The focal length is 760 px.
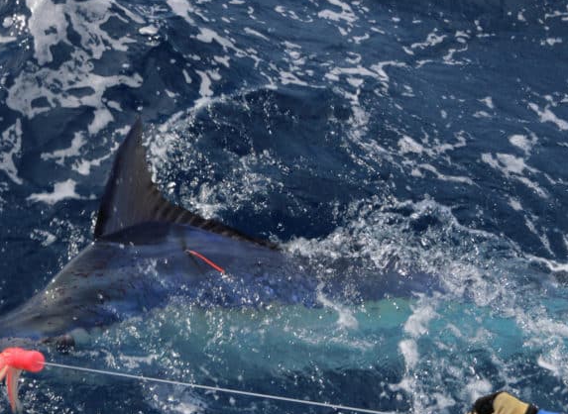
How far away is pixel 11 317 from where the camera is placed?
4157 mm

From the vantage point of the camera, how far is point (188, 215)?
16.8 ft

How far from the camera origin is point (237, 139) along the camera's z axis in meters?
6.40

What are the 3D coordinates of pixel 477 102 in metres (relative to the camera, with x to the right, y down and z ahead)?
(1.86, -1.00, 7.47)

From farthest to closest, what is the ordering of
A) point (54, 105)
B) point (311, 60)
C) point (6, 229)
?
point (311, 60) → point (54, 105) → point (6, 229)

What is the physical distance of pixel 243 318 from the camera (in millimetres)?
4739

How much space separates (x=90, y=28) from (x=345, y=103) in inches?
97.6

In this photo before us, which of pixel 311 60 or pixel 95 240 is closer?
pixel 95 240

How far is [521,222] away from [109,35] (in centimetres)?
407

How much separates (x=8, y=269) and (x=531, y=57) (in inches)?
230

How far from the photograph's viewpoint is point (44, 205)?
5597 mm

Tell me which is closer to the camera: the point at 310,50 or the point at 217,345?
the point at 217,345

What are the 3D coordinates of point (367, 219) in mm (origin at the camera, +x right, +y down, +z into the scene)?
(628, 97, 5783)

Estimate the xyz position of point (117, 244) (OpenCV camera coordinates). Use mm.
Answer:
(-1058, 237, 4816)

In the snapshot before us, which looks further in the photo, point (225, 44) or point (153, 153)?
point (225, 44)

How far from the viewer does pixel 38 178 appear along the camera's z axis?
5833 mm

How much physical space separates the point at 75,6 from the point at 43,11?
311mm

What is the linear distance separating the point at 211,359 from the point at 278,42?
421 cm

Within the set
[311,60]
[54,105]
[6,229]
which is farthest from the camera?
[311,60]

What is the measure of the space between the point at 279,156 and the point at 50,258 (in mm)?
2096

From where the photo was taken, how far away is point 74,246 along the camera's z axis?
5.26 meters

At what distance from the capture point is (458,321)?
4950mm

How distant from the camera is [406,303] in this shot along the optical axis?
5010 mm
